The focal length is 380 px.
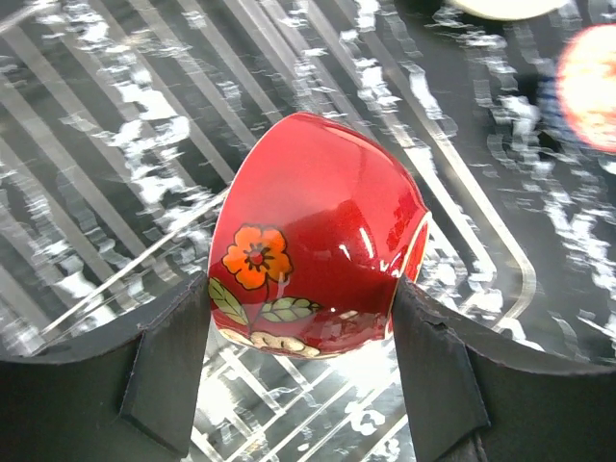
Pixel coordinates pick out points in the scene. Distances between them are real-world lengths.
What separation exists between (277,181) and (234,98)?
227 mm

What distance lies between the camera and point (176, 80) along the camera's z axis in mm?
318

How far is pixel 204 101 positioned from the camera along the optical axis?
323mm

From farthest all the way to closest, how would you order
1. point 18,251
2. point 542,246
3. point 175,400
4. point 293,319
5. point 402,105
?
point 542,246, point 402,105, point 18,251, point 293,319, point 175,400

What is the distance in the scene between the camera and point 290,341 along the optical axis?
0.468 feet

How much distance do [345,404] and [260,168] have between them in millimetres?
285

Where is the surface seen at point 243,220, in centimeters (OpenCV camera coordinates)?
(-2.3, -0.5, 13.1)

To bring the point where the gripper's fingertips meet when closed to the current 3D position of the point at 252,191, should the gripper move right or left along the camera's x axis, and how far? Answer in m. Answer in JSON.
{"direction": "left", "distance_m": 0.018}

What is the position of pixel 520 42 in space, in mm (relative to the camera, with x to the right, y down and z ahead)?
(219, -199, 385)

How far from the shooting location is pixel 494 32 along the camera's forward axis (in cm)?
37.9

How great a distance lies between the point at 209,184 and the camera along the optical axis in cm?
32.3

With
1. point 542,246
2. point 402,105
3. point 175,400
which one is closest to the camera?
point 175,400

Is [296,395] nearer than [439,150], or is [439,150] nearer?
[296,395]

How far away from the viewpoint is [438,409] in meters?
0.097

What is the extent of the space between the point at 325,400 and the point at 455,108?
1.012 feet

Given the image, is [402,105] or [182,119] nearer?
[182,119]

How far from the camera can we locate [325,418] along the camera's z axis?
344mm

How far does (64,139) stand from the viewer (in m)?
0.301

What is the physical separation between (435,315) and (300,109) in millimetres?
276

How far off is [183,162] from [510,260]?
0.332 meters

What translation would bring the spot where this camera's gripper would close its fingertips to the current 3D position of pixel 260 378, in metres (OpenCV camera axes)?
(-0.042, 0.108, 0.182)

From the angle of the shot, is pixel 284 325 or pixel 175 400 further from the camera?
pixel 284 325

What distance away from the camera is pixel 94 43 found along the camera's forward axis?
12.02 inches

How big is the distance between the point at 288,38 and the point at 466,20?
18.4 centimetres

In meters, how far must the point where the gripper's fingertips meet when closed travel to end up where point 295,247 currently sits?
0.027

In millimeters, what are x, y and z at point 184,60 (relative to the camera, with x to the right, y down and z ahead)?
(-107, -150, 320)

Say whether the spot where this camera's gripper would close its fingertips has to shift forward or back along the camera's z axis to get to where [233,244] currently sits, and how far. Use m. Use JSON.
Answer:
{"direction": "back", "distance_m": 0.018}
